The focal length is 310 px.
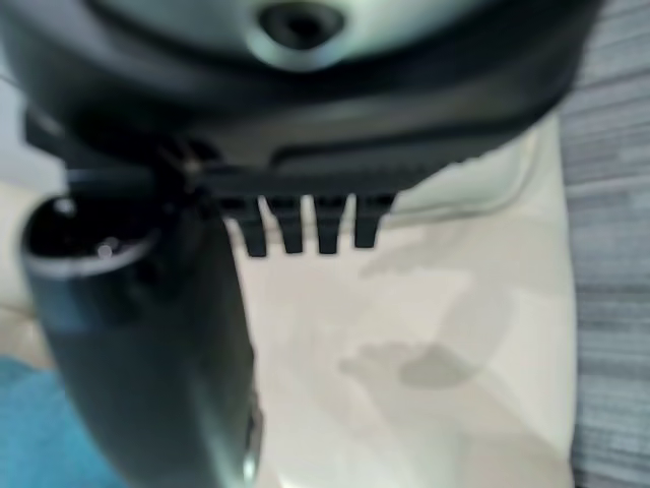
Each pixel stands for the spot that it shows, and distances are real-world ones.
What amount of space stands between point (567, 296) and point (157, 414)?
1.018ft

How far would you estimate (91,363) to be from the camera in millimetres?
66

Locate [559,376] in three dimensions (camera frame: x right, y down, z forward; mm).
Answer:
(194, 101, 249)

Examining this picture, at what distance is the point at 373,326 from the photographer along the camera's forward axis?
30.1 centimetres

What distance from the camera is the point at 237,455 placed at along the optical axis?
0.103m

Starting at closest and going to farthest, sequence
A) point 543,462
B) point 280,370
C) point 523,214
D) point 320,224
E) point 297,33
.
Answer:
point 297,33, point 320,224, point 543,462, point 523,214, point 280,370

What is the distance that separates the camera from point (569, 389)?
0.249 m

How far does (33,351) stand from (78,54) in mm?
637

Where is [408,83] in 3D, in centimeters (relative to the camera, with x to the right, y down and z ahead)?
(1.4, -2.8, 5.1)

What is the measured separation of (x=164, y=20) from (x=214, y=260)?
0.170ft

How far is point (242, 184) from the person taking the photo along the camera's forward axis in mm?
73

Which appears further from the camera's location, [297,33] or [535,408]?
[535,408]

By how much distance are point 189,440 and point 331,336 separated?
0.809 feet

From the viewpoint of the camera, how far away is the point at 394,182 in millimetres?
77

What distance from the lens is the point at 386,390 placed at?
0.879ft

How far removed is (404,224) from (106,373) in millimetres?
274

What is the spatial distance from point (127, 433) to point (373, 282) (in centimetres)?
26.5

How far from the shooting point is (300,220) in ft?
0.387

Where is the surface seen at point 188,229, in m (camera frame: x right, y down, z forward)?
(-0.030, -0.005, 0.069)

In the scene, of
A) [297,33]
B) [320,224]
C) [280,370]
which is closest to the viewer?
[297,33]

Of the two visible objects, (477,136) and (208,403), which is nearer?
(477,136)

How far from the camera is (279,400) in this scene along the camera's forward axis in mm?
333

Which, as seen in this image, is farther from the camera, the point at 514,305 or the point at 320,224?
the point at 514,305
